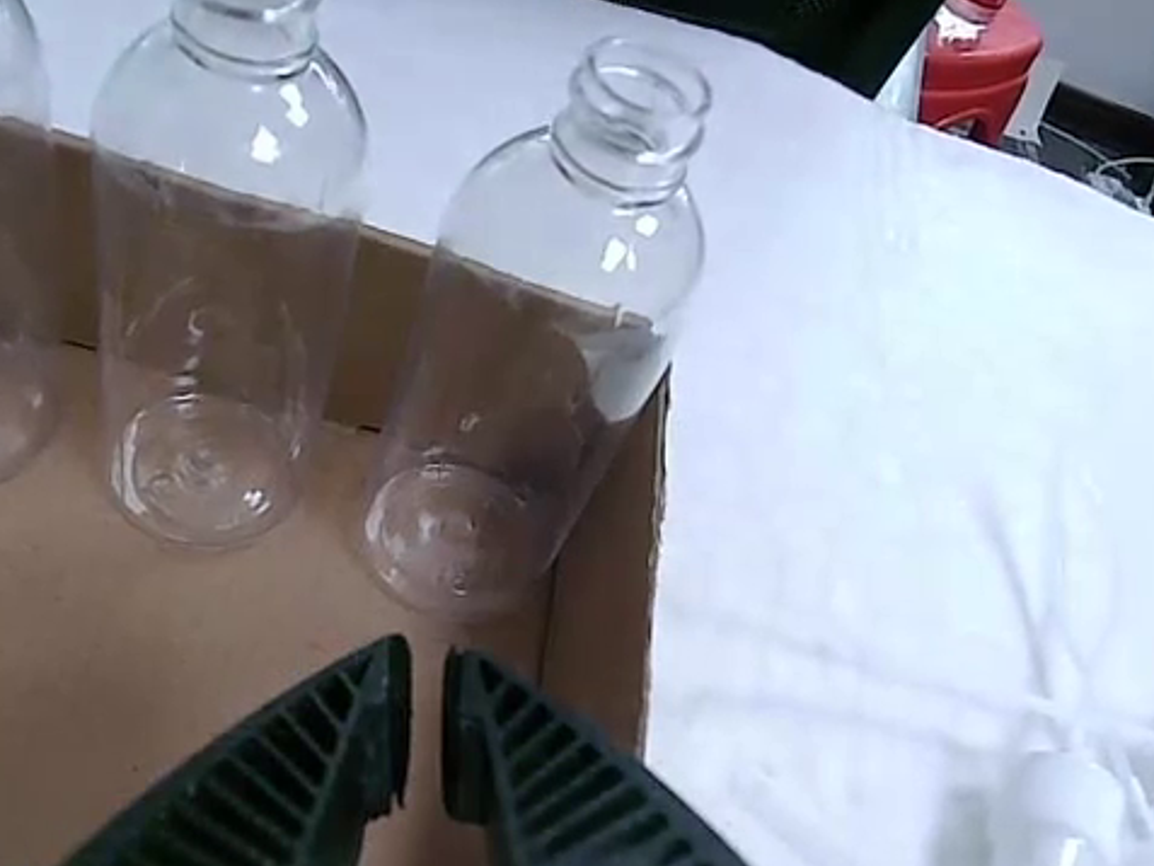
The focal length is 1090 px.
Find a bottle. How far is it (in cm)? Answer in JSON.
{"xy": [564, 267], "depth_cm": 16.3}
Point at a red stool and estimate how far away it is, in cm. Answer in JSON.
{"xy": [973, 85], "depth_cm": 136.3}
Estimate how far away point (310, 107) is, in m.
0.16
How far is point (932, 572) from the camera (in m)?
0.29
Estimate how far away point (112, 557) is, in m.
0.23
